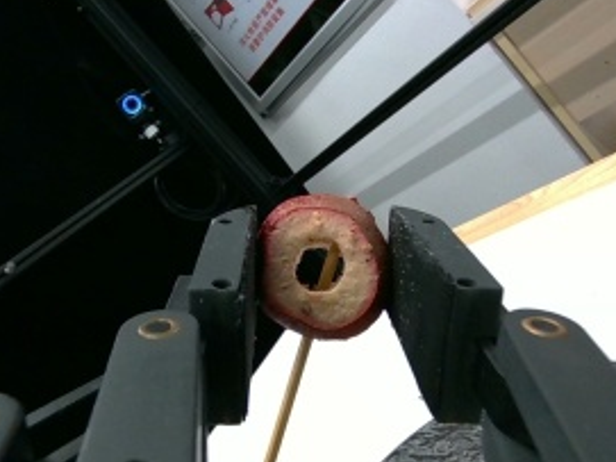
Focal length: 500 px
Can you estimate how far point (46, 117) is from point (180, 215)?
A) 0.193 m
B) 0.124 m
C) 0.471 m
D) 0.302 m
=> C
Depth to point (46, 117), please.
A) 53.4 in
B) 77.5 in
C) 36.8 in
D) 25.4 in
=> A
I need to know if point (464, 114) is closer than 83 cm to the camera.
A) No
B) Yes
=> A
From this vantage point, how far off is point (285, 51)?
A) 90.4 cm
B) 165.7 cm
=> B
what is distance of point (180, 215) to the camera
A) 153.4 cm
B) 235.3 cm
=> A
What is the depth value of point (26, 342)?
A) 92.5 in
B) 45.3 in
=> B
